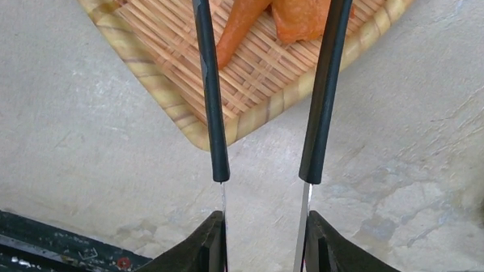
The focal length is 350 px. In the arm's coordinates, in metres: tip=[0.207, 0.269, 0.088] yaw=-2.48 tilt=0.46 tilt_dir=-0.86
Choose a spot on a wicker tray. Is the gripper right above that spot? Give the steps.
Wicker tray: pixel (136, 2)
Where the gripper would land: (269, 165)
Offset right in the image: about -0.062 m
Offset up in the image: about 0.091 m
Image right, in the arm's axes = (cos(yaw), sin(yaw)) = (cos(-2.48), sin(-2.48)) = (-0.789, -0.614)
Image up, in the arm's axes = (-sin(yaw), cos(yaw)) = (0.614, -0.789)
Move = offset right * image right + offset up * image up = -0.062 * (-0.789, -0.614) + 0.091 * (0.614, -0.789) = (0.105, -0.034) m
New position = tip + move = (0.207, 0.269) + (0.105, -0.034) = (0.312, 0.235) m
Length of the move = sqrt(0.105^2 + (-0.034)^2) = 0.110 m
Lined up (within 0.02 m)? 0.110 >= 0.02, so no
